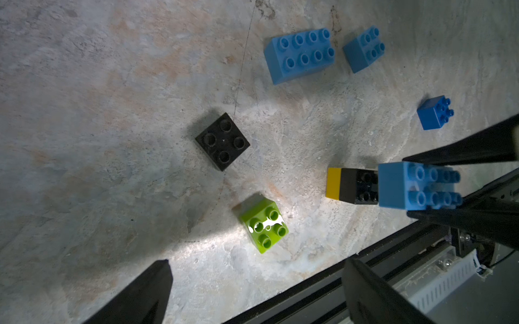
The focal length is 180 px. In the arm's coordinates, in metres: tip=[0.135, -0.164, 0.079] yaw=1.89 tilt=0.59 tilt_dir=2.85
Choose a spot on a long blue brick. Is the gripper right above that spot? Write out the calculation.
Long blue brick: at (298, 54)
Going straight down, the gripper lands at: (227, 225)
Gap right in the picture ≈ 0.063 m
Gap up in the picture ≈ 0.146 m
Picture right, in the arm's axes = (cos(yaw), sin(yaw)) = (cos(1.89), sin(1.89)) = (-0.314, 0.949)
Picture up, in the arm's axes = (-sin(yaw), cos(yaw)) = (-0.949, -0.314)
Move = gap right × picture right + gap up × picture up = 0.063 × (-0.314, 0.949) + 0.146 × (-0.949, -0.314) = (-0.158, 0.014) m
New position = tip + move = (0.135, -0.164) + (-0.158, 0.014) = (-0.023, -0.150) m
Length of the move = √((-0.158)² + 0.014²) = 0.159 m
Lined up (within 0.02 m)? 0.159 ≥ 0.02, so no
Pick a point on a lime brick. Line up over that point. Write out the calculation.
Lime brick: at (263, 222)
Going straight down, the gripper lands at: (227, 225)
Gap right in the picture ≈ 0.028 m
Gap up in the picture ≈ 0.004 m
Picture right, in the arm's axes = (cos(yaw), sin(yaw)) = (cos(1.89), sin(1.89)) = (-0.314, 0.949)
Picture up, in the arm's axes = (-sin(yaw), cos(yaw)) = (-0.949, -0.314)
Move = gap right × picture right + gap up × picture up = 0.028 × (-0.314, 0.949) + 0.004 × (-0.949, -0.314) = (-0.013, 0.025) m
New position = tip + move = (0.135, -0.164) + (-0.013, 0.025) = (0.122, -0.139) m
Length of the move = √((-0.013)² + 0.025²) = 0.028 m
Lined up before the move (within 0.02 m)? 0.028 ≥ 0.02, so no
